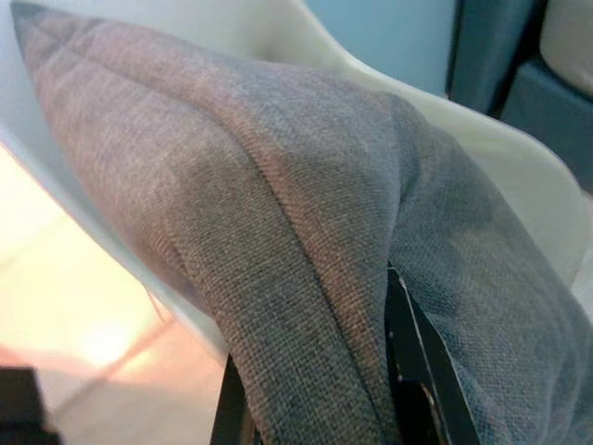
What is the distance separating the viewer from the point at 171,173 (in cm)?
8.6

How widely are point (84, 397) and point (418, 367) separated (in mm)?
933

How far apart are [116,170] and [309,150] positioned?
2.45 inches

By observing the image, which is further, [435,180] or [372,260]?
[435,180]

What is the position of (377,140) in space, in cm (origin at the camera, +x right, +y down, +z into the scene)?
(2.0, -2.0, 9.6)

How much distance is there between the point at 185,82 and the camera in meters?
0.108

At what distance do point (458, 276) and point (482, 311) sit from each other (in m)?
0.012

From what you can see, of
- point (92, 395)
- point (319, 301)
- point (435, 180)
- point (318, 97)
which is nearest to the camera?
point (319, 301)

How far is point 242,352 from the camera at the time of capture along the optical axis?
0.201 feet

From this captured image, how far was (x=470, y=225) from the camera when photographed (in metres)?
0.129

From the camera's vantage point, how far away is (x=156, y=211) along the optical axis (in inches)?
3.31

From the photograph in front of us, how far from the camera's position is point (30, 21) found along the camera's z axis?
21.9 cm

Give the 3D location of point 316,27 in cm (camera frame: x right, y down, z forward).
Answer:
(1.6, -19.3, 37.5)

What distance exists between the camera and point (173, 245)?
3.01 inches

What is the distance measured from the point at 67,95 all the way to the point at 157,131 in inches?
3.31

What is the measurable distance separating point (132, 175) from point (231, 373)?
6.2 centimetres

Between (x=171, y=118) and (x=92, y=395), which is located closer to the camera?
(x=171, y=118)

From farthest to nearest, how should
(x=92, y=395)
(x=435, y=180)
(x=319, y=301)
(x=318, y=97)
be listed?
1. (x=92, y=395)
2. (x=435, y=180)
3. (x=318, y=97)
4. (x=319, y=301)

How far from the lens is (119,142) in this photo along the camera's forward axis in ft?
0.371

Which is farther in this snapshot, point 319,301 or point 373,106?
point 373,106

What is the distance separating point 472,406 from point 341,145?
0.210 ft

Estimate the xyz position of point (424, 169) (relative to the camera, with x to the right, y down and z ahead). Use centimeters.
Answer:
(4.1, -1.7, 12.5)

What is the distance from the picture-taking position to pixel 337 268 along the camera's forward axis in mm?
67
